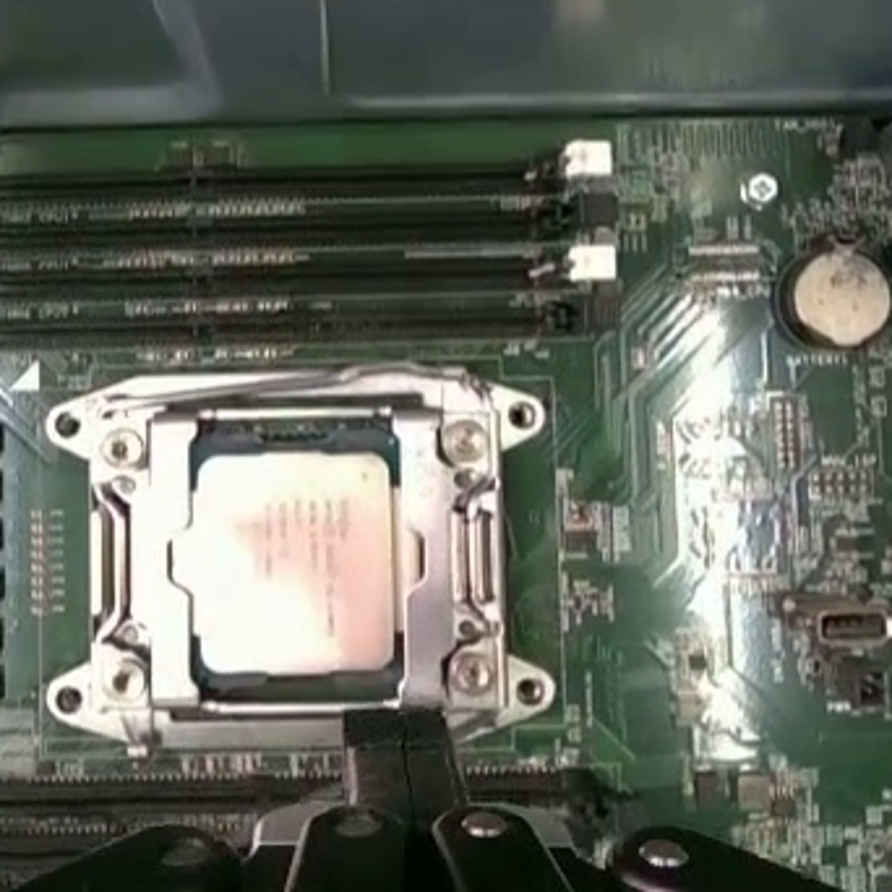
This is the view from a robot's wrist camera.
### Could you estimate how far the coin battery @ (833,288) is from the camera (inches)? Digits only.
8.3

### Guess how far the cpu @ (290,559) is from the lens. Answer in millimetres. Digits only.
205

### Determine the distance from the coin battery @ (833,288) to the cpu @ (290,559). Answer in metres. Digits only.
0.123

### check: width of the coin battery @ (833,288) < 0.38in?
No

